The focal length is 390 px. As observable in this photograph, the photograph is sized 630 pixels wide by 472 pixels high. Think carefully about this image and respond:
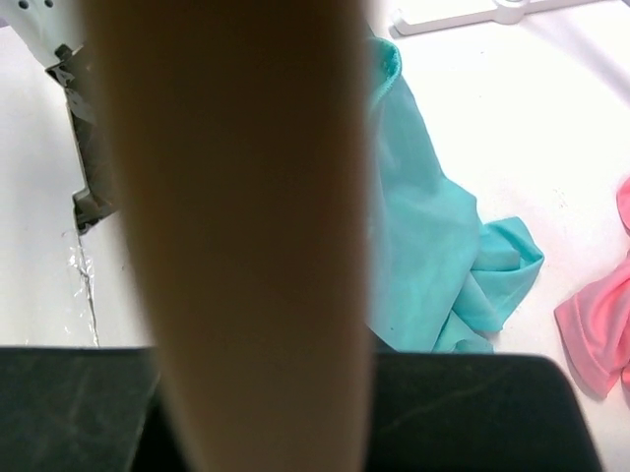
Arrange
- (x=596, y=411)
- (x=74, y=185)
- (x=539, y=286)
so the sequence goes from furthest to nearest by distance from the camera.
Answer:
(x=74, y=185)
(x=539, y=286)
(x=596, y=411)

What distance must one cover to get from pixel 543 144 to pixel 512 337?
0.854 feet

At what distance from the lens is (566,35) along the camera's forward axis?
0.574 m

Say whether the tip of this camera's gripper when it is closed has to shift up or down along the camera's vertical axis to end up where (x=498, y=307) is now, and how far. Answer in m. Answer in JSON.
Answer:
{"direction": "down", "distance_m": 0.057}

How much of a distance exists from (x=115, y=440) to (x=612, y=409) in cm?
47.0

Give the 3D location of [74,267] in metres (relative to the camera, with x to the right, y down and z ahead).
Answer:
(-0.285, 0.040, 0.438)

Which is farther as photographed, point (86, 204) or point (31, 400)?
point (86, 204)

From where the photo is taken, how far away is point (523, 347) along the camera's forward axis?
0.390 meters

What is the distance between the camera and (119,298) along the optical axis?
16.46 inches

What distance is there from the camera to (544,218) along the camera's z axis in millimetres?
449

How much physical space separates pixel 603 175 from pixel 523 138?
10.5cm

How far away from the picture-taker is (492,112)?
517mm

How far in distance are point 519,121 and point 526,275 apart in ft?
0.750

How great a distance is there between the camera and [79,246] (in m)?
0.449

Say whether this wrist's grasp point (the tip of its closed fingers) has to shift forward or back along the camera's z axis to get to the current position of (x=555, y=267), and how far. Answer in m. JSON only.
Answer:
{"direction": "forward", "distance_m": 0.275}

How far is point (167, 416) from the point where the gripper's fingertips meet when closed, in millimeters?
118

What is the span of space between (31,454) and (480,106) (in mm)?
578

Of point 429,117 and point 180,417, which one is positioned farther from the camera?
point 429,117

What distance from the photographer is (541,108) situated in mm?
517

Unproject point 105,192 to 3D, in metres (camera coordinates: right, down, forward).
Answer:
(-0.271, -0.051, 0.477)

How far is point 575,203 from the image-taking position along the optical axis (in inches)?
18.00

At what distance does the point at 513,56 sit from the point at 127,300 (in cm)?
60.9

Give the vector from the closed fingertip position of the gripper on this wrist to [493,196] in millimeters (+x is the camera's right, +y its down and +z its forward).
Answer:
(210, -64, 314)

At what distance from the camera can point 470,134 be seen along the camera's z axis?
50.2cm

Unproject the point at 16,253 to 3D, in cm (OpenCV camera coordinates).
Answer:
(-36.0, 2.3, 44.7)

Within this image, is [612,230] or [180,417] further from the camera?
[612,230]

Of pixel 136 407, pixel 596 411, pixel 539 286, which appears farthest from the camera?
pixel 539 286
